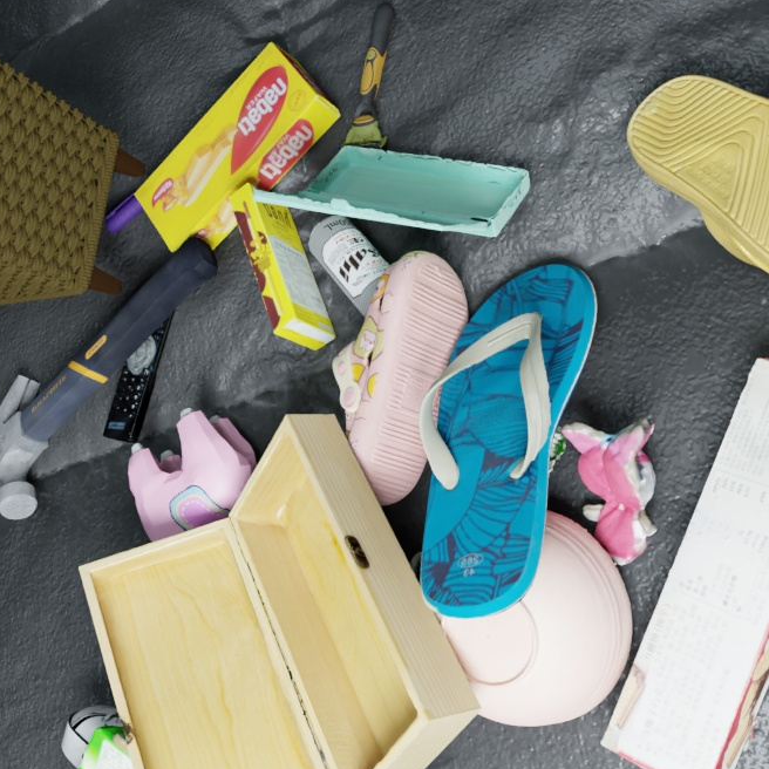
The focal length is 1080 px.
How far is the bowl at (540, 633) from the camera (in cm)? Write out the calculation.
Opposite edges: (479, 712), (622, 577)
True size across the line of sight ≈ 13.2 cm
Size in pixels = √((622 − 479)² + (712 − 577)²) = 197 px
Distance = focal length × true size ÷ size in pixels = 1080 × 13.2 ÷ 197 = 72.4 cm
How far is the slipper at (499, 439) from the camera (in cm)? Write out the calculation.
Opposite edges: (537, 265), (450, 618)
True size across the line of sight ≈ 25.0 cm
Size in pixels = √((537 − 450)² + (618 − 265)²) = 364 px
Distance = focal length × true size ÷ size in pixels = 1080 × 25.0 ÷ 364 = 74.2 cm
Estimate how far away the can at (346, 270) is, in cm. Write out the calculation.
Opposite edges: (318, 222), (376, 290)
True size across the line of sight ≈ 7.5 cm
Size in pixels = √((376 − 318)² + (290 − 222)²) = 89 px
Distance = focal length × true size ÷ size in pixels = 1080 × 7.5 ÷ 89 = 91.0 cm
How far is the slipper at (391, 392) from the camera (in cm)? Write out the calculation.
Opposite edges: (443, 258), (374, 495)
True size across the line of sight ≈ 19.2 cm
Size in pixels = √((443 − 374)² + (495 − 258)²) = 247 px
Distance = focal length × true size ÷ size in pixels = 1080 × 19.2 ÷ 247 = 84.0 cm
